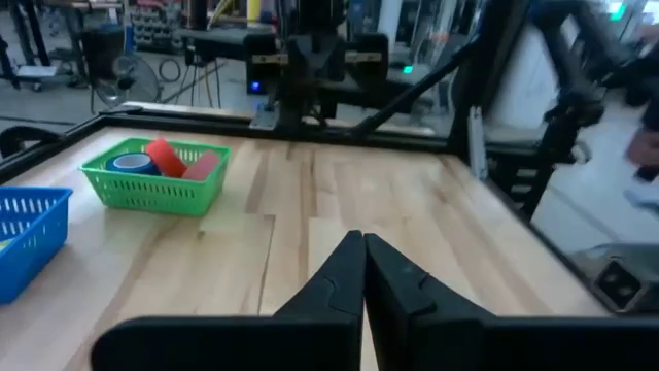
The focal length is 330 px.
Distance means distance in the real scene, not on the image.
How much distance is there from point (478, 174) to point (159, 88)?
3.196 meters

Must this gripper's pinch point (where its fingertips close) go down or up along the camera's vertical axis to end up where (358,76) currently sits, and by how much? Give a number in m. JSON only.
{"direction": "up", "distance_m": 0.173}

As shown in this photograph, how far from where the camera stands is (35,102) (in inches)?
112.26

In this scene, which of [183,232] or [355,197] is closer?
[183,232]

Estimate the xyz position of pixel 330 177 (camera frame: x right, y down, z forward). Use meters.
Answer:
(-0.004, -0.017, 0.567)

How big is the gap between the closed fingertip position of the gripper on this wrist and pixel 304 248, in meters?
0.292

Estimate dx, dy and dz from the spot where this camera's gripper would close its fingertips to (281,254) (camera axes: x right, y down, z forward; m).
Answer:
(-0.068, 0.056, 0.270)

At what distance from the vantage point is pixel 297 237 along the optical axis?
0.410m

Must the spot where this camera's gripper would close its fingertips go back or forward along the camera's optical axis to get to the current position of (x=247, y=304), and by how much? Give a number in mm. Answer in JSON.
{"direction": "forward", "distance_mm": 203}

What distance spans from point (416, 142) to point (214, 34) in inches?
26.51

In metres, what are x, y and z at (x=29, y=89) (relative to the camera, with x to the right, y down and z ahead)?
(-2.871, -0.936, 3.128)

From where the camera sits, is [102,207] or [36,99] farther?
[36,99]

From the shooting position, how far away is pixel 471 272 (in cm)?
38.6

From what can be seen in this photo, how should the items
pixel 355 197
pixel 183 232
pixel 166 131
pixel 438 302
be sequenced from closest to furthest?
1. pixel 438 302
2. pixel 183 232
3. pixel 355 197
4. pixel 166 131

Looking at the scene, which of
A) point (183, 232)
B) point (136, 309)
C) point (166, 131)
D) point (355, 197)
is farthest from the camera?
point (166, 131)

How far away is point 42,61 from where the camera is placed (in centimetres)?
329.5

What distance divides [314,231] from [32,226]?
0.275 metres

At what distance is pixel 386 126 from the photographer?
802 mm

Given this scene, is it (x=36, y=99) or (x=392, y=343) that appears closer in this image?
(x=392, y=343)

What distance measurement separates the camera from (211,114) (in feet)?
2.393

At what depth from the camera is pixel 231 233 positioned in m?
0.405

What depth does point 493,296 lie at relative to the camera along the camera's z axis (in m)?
0.353

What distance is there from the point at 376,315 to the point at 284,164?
0.525 m

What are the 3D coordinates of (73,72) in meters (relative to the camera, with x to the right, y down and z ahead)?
(-2.618, -1.167, 3.338)

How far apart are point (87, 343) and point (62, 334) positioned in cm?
2.4

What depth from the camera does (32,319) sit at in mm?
273

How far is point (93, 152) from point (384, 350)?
2.096 ft
